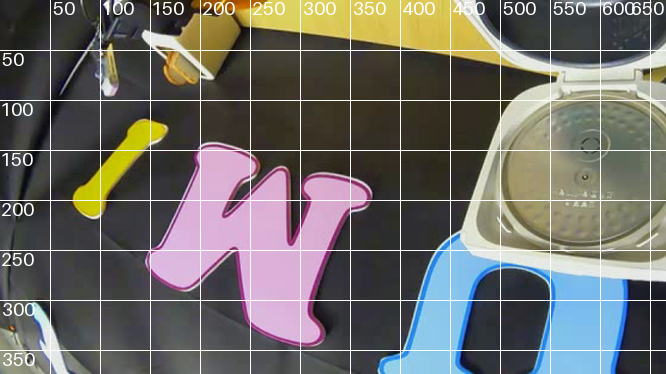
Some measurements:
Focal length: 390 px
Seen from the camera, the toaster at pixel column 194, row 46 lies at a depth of 0.76 meters.
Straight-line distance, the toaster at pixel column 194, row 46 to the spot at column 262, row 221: 0.46 meters.
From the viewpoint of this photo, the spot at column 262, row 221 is 0.62 meters away.
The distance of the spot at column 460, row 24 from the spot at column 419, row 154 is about 0.27 meters.
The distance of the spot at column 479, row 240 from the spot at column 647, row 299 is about 0.29 meters.
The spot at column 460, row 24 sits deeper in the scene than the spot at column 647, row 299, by 0.19 meters.
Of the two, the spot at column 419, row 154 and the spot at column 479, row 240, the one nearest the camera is the spot at column 479, row 240.
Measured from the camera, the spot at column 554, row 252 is 0.32 meters away.
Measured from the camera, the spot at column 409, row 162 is 0.60 meters away.
